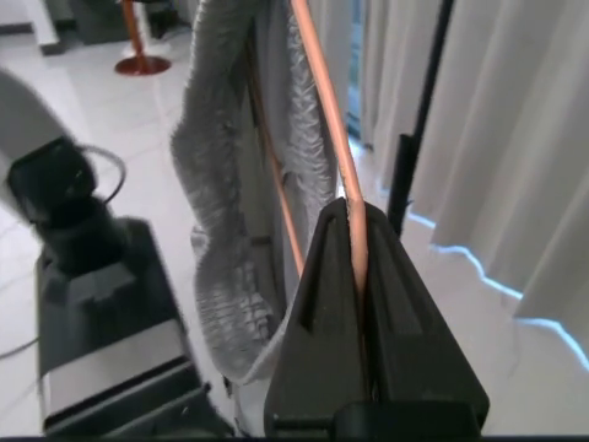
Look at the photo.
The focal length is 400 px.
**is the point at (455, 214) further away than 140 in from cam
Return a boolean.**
false

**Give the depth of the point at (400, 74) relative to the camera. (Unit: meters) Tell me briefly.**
The range from the camera to the point at (400, 74) is 1.522 m.

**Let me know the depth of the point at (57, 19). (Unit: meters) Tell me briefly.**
The estimated depth of the point at (57, 19) from the camera is 3.181 m.

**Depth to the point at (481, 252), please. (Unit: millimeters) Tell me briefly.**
The range from the camera to the point at (481, 252) is 1443 mm.

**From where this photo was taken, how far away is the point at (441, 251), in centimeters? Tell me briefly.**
The point at (441, 251) is at a depth of 154.7 cm.

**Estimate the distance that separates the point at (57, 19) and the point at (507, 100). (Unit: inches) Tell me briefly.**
The straight-line distance between the point at (57, 19) and the point at (507, 100) is 135.9 in.

